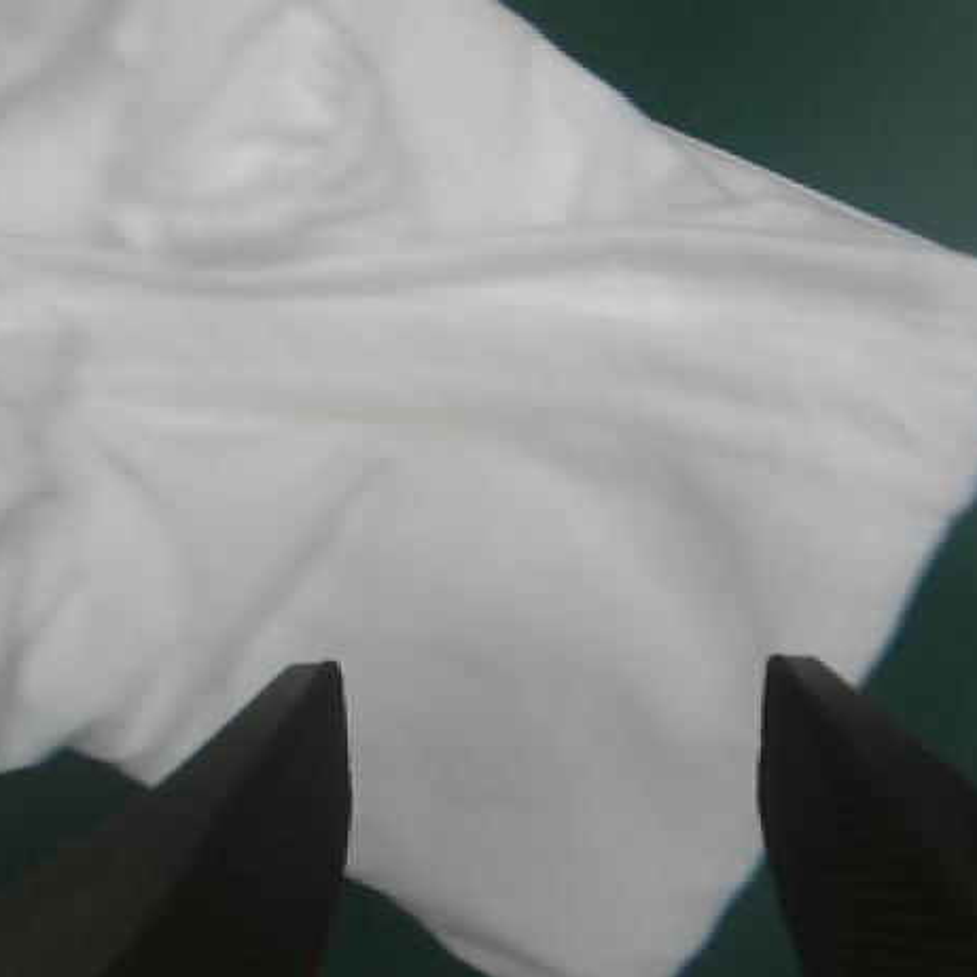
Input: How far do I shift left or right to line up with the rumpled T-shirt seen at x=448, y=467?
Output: 2.0 cm to the left
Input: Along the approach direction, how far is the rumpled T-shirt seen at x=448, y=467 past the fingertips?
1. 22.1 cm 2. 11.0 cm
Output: 2. 11.0 cm
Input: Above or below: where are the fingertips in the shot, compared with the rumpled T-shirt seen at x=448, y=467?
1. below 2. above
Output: 1. below
